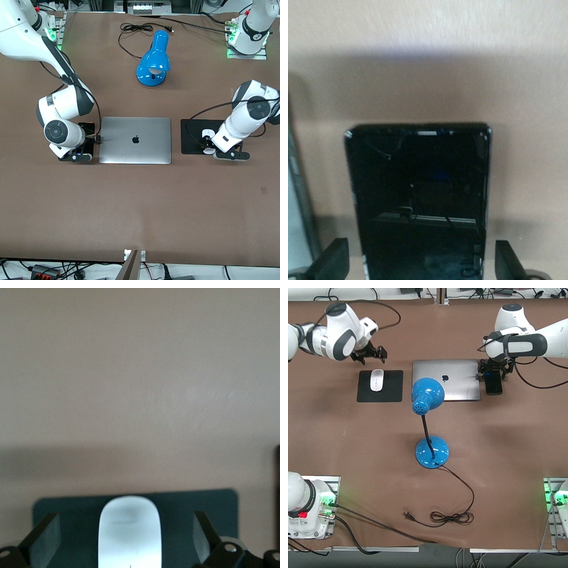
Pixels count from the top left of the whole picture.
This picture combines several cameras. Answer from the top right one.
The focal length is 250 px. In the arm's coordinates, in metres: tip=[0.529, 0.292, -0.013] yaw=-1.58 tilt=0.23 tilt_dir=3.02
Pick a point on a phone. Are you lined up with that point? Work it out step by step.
Phone: pixel (420, 212)
Going straight down, the gripper lands at: (424, 245)
Offset right in the image ≈ 0.001 m
Offset up in the image ≈ 0.040 m
Image right, in the arm's axes = (cos(yaw), sin(yaw)) = (cos(-1.58), sin(-1.58)) = (-0.009, -1.000)
Image up, in the arm's axes = (-sin(yaw), cos(yaw)) = (1.000, -0.009)
Move = offset right × image right + offset up × image up = 0.001 × (-0.009, -1.000) + 0.040 × (1.000, -0.009) = (0.040, -0.001) m
Goal = tip + move = (0.529, 0.292) + (0.040, -0.001) = (0.569, 0.291) m
Length of the move = √(0.040² + (-0.001)²) = 0.040 m
Lined up (within 0.02 m)? 0.040 ≥ 0.02, so no
